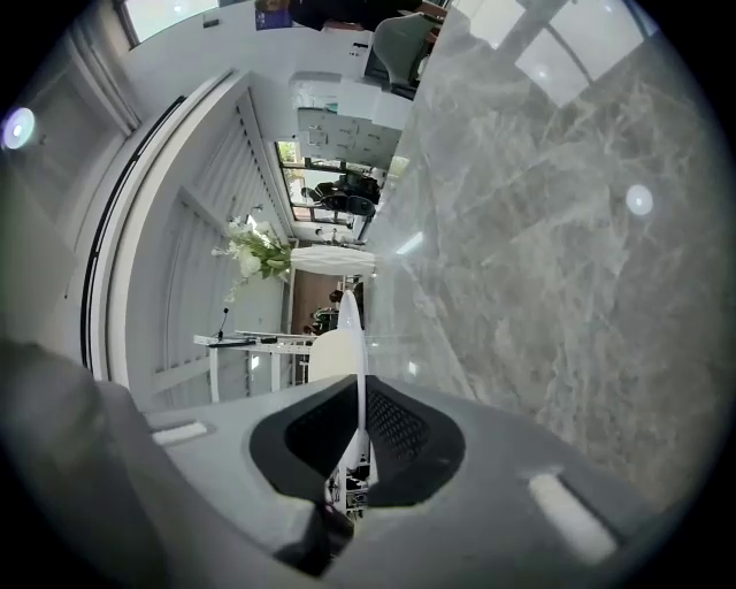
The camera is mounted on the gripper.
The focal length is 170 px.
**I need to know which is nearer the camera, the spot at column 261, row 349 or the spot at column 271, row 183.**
spot at column 261, row 349

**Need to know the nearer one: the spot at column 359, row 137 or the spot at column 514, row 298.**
spot at column 514, row 298

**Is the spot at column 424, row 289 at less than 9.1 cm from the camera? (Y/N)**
N

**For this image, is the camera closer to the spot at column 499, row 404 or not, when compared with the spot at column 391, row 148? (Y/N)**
Y

